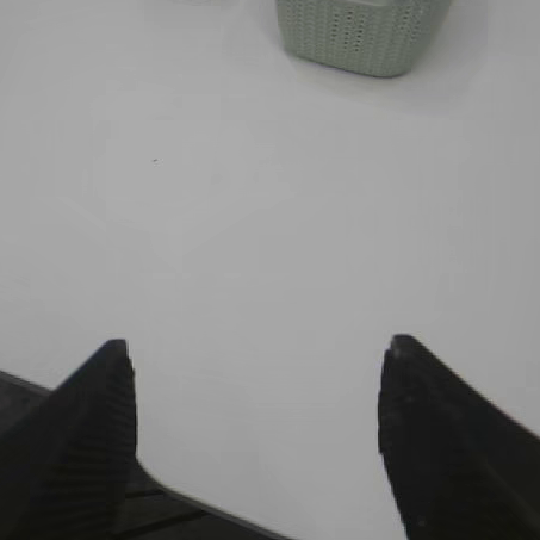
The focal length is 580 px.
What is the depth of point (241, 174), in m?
0.447
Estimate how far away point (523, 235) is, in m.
0.416
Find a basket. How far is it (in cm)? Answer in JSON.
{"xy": [366, 18], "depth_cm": 46.3}
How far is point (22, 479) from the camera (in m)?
0.072
